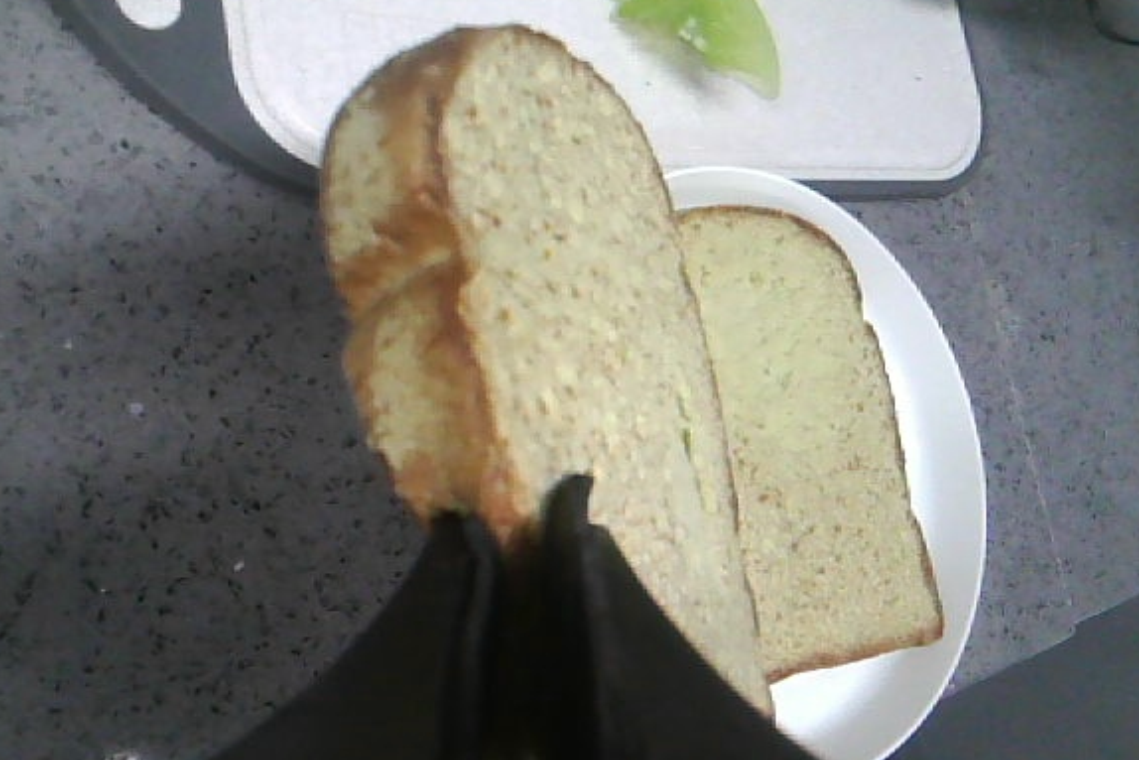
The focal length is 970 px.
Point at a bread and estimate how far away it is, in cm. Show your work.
Pixel: (832, 534)
Opposite edges: (770, 213), (856, 657)
Apparent size = √((856 - 770)² + (657 - 213)²) = 452 px
Real size ≈ 13.9 cm
Distance from the camera = focal length × real size / apparent size = 970 × 13.9 / 452 = 29.8 cm
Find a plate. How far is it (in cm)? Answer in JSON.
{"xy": [850, 713], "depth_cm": 30.2}
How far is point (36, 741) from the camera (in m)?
0.203
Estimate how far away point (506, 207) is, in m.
0.130
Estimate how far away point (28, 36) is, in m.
0.229
